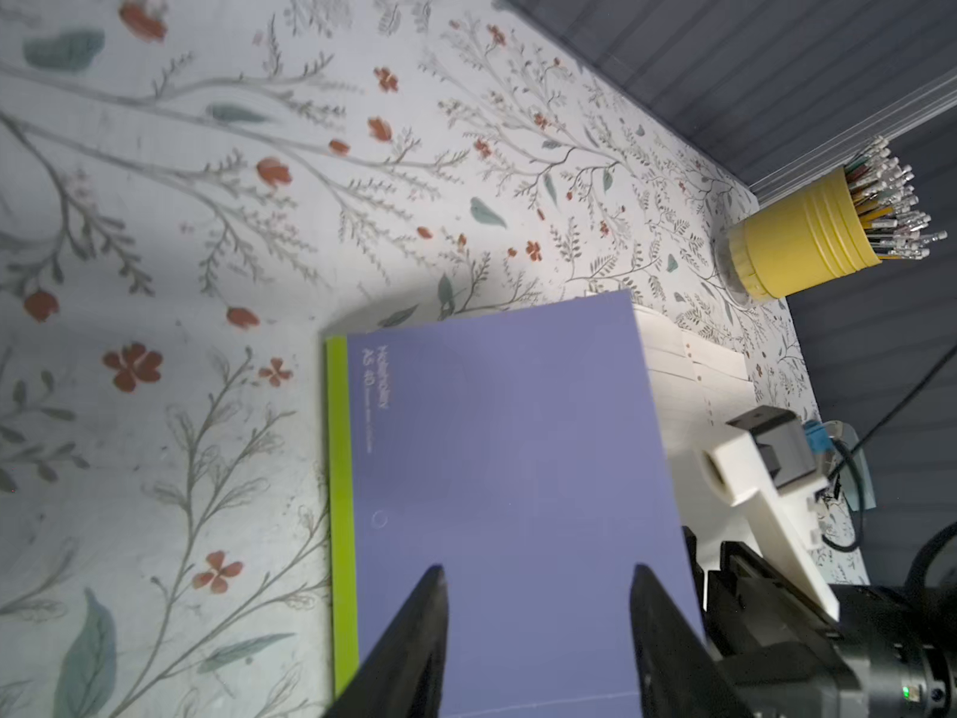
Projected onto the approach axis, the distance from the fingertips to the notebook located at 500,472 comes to 0.071 m.
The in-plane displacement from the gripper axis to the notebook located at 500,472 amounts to 0.016 m left and 0.030 m down.
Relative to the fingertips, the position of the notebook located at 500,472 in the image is higher.
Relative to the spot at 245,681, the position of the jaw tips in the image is higher.
